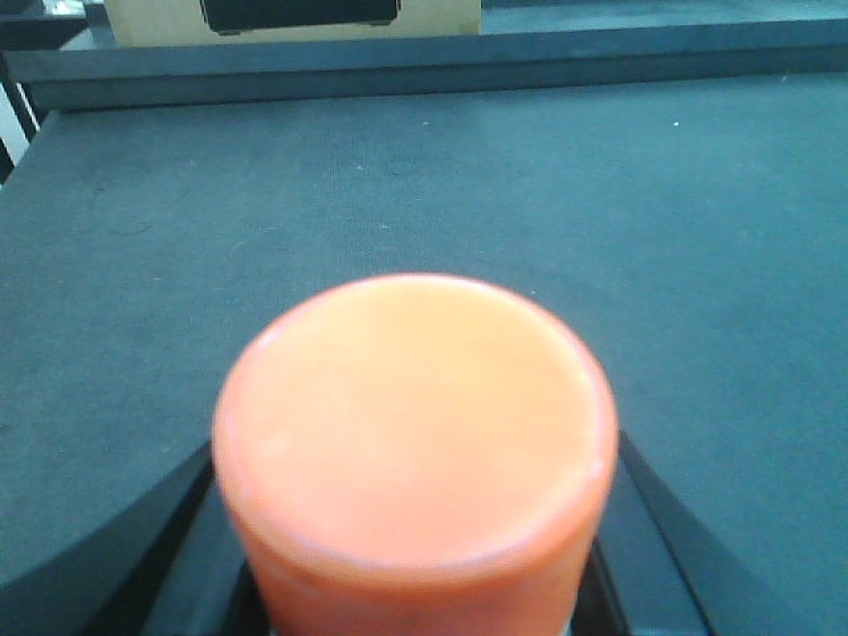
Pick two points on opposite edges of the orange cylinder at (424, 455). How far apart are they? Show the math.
True span ≈ 4.9 cm
Edge pixels: (213, 455), (615, 455)
Span in the image = 615 - 213 = 402 px
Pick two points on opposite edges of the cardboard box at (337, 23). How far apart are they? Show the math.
True span ≈ 44.4 cm
Edge pixels: (111, 23), (480, 23)
Span in the image = 480 - 111 = 369 px
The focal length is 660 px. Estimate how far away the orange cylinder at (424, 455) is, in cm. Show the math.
Depth = focal length × true span / span in the image = 660 × 4.9 / 402 = 8.0 cm
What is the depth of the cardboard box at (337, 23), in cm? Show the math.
Depth = focal length × true span / span in the image = 660 × 44.4 / 369 = 79.4 cm
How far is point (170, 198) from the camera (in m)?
0.709
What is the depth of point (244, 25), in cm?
80.0
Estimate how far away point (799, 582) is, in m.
0.402
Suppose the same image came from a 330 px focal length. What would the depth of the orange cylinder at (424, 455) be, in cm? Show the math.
Depth = focal length × true span / span in the image = 330 × 4.9 / 402 = 4.0 cm
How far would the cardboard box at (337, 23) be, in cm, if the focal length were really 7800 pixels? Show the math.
Depth = focal length × true span / span in the image = 7800 × 44.4 / 369 = 938.5 cm
